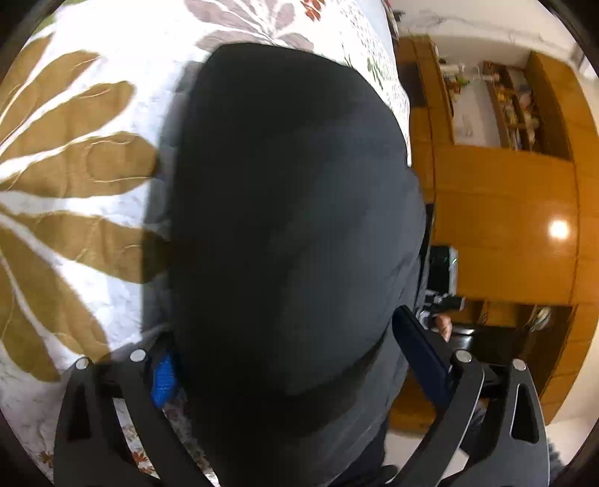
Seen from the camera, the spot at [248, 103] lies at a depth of 8 cm.
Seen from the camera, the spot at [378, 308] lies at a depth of 9 cm.
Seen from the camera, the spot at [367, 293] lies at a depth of 9 cm.
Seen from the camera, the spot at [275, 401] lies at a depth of 8 cm.
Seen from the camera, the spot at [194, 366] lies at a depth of 8 cm.
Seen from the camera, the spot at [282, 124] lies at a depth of 7 cm.
